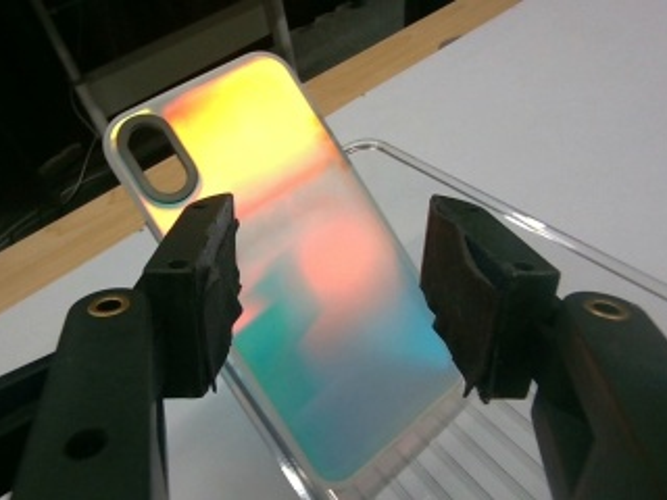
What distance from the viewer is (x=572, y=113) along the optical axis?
307mm

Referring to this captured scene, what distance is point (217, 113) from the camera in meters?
0.156

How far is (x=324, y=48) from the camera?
211.4cm

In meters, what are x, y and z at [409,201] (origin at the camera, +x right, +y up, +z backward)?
(0.044, 0.029, -0.268)

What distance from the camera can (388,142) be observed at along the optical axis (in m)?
0.313

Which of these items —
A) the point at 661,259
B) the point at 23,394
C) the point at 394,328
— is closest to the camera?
the point at 23,394

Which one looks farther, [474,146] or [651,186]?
[474,146]

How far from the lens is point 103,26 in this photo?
1376 mm

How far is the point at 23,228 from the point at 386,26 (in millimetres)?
1812

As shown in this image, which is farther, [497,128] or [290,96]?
[497,128]

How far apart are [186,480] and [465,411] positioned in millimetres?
109

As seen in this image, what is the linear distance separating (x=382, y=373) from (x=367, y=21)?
2.423 metres

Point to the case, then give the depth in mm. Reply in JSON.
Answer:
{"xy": [317, 198], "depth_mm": 164}

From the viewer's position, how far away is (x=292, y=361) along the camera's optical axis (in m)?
0.156

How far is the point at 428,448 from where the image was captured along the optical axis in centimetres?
16.7

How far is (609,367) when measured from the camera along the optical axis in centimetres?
6.4

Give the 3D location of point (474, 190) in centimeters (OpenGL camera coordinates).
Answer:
(8.0, 3.4, -26.5)

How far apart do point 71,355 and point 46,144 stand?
1711mm
